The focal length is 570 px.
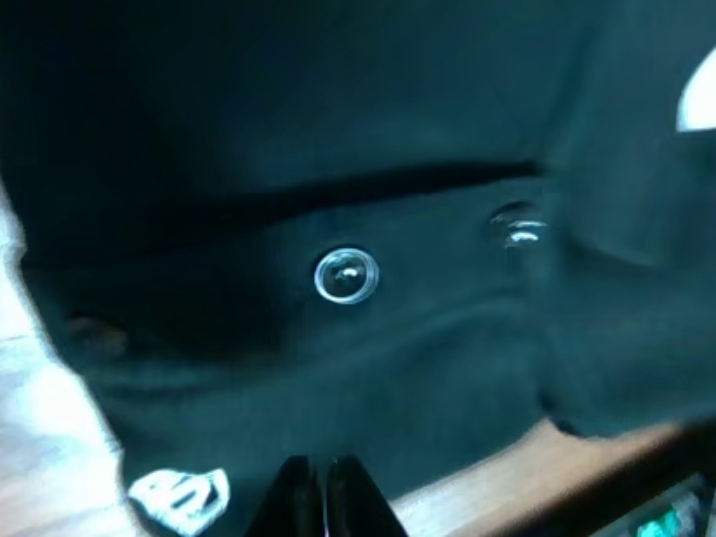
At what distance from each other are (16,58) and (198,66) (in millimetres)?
33

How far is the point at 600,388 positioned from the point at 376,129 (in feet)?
0.48

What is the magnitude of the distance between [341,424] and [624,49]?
0.13m

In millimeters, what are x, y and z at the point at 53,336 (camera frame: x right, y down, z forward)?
(-70, 15, 124)

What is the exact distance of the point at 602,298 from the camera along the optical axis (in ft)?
0.68

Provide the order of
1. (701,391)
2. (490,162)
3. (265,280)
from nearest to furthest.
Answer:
(265,280) → (490,162) → (701,391)

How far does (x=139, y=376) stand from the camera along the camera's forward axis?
13.0cm

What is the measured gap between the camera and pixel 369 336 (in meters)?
0.16

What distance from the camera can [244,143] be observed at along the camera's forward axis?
0.411 feet

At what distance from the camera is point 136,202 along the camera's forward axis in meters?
0.12

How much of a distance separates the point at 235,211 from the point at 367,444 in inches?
3.41

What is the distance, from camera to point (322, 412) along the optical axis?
6.31 inches

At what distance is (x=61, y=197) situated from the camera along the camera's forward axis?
0.12 meters

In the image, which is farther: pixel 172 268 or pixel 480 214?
pixel 480 214

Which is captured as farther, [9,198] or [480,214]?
[480,214]

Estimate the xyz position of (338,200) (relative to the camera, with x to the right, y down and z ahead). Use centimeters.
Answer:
(-0.5, -1.7, 14.0)

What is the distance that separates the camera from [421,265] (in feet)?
0.52

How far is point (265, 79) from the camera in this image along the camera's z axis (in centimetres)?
12.0

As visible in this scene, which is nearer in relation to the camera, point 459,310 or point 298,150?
point 298,150

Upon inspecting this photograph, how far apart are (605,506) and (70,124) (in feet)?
0.91

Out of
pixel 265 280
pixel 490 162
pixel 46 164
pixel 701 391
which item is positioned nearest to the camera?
pixel 46 164

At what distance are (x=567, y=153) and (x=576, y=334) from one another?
0.07 meters

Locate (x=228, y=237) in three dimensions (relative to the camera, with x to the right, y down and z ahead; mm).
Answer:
(-30, -7, 130)
